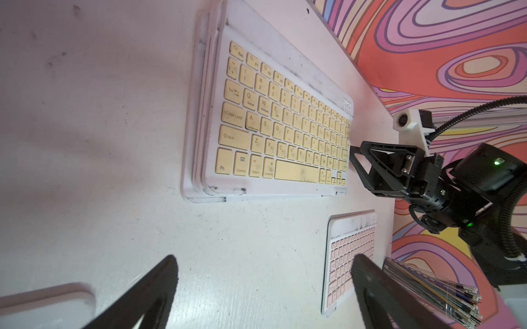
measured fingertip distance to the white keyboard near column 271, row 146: 10.1 cm
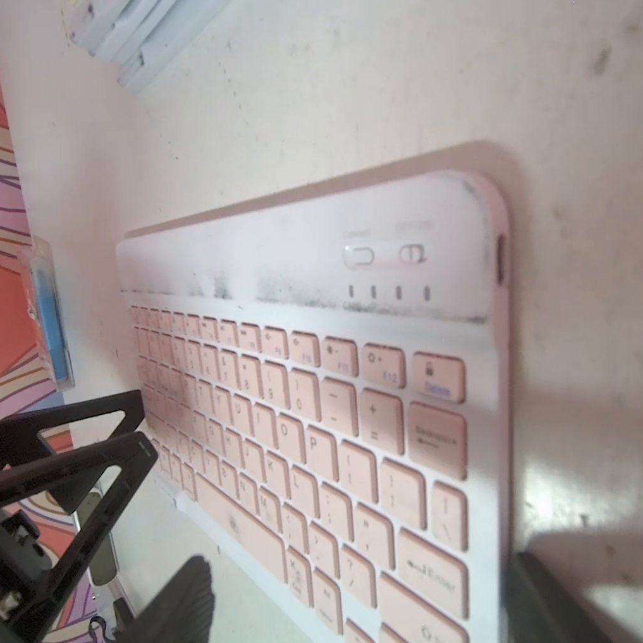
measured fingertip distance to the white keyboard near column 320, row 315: 6.7 cm
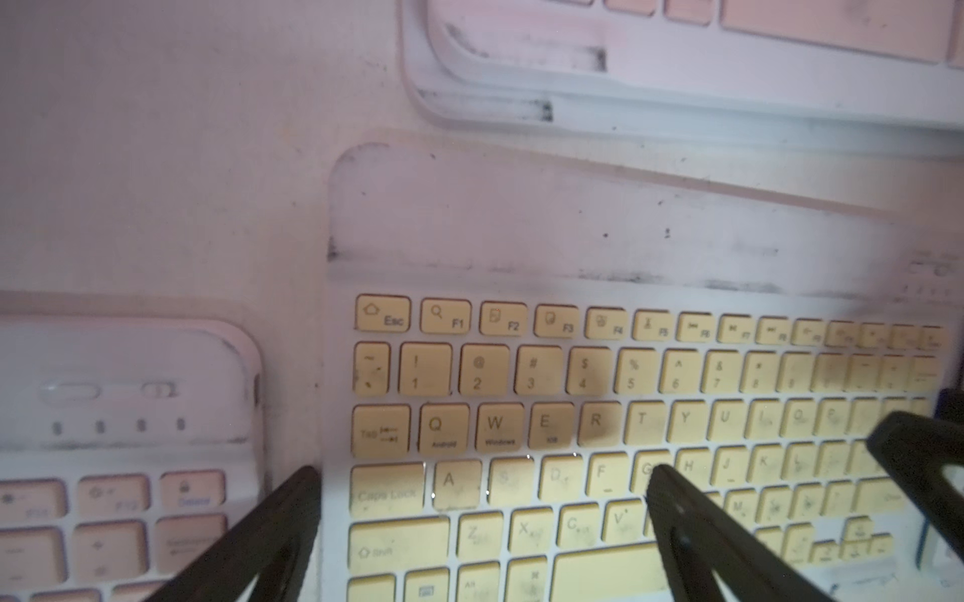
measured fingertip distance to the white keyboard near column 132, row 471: 8.9 cm
